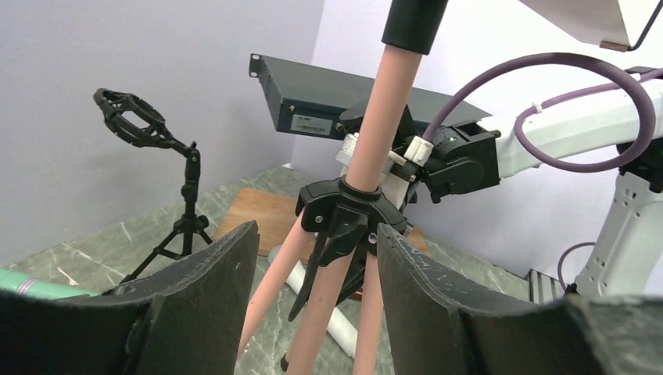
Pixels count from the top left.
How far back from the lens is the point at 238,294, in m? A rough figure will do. The point at 238,294 sits about 0.11 m away.
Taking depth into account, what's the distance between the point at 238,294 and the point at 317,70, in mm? My estimate is 572 mm.
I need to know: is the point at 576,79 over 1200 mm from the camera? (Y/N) N
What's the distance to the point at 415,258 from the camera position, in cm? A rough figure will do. The depth is 10 cm.
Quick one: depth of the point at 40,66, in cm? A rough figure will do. It's 42 cm away.
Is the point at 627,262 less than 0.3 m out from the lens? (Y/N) N
